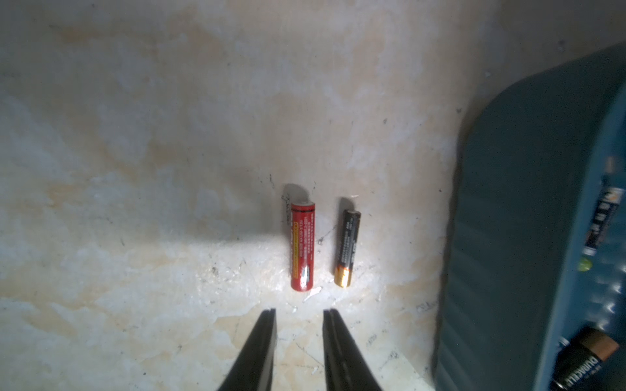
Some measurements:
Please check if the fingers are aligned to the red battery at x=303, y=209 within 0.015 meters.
no
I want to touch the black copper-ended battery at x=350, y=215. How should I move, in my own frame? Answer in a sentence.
The gripper-frame move from the fingertips to the black copper-ended battery at x=350, y=215 is 0.025 meters right, 0.024 meters up and 0.042 meters forward.
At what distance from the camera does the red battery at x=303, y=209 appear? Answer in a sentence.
The distance from the camera to the red battery at x=303, y=209 is 0.114 meters.
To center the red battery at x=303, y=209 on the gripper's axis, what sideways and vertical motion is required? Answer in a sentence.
The sideways and vertical offset from the gripper's axis to the red battery at x=303, y=209 is 0.001 meters left and 0.030 meters up.
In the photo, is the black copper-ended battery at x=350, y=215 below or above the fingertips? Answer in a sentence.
In the photo, the black copper-ended battery at x=350, y=215 is above the fingertips.
